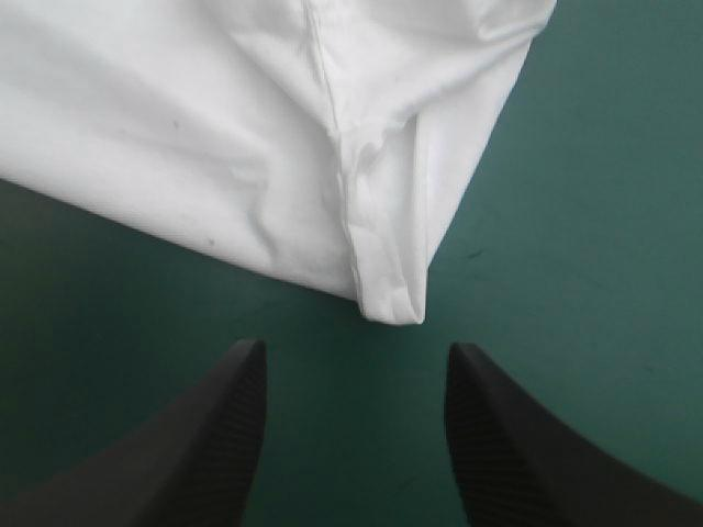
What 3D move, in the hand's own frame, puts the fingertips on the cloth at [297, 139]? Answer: left by 2.5 centimeters; up by 2.9 centimeters; forward by 13.5 centimeters
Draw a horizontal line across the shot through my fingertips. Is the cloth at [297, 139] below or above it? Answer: above
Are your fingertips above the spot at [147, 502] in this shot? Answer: yes
